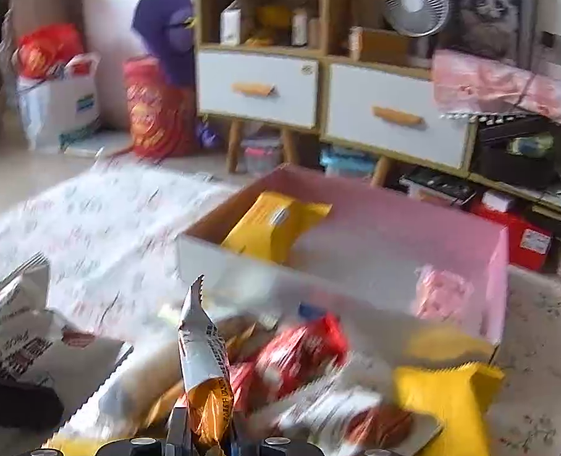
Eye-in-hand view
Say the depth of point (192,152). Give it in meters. About 1.55 meters.
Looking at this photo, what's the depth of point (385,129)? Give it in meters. 1.13 meters, roughly.
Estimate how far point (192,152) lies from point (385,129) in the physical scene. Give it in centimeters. It's about 70 centimeters.
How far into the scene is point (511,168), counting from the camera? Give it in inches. The camera is 39 inches from point (511,168).
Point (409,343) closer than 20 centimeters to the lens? no
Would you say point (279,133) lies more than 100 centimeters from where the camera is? yes
